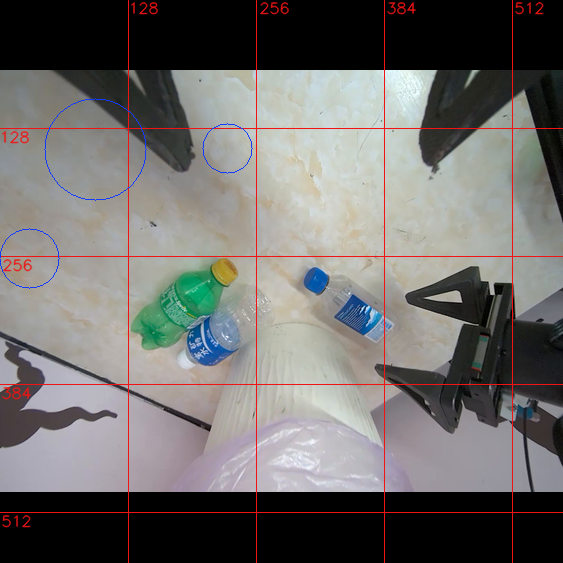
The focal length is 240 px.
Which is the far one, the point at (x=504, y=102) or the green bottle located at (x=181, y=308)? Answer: That would be the green bottle located at (x=181, y=308).
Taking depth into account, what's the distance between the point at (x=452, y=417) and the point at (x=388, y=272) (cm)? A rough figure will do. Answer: About 21 centimetres.
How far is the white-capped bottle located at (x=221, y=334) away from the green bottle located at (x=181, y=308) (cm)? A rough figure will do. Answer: Approximately 6 centimetres.
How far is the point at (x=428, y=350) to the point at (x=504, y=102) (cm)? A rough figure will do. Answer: I'd say 46 centimetres.
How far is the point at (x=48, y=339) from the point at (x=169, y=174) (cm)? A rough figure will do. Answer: It comes to 33 centimetres.
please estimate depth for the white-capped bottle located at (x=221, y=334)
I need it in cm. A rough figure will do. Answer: Approximately 33 centimetres.
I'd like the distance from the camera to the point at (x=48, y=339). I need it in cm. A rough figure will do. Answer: It's about 41 centimetres away.
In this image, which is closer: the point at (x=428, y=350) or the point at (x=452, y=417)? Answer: Should be the point at (x=452, y=417).
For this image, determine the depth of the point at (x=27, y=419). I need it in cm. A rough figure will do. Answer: Approximately 40 centimetres.
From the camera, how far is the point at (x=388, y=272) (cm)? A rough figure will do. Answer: About 35 centimetres.
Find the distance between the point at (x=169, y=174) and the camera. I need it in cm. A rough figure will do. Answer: 29 centimetres.
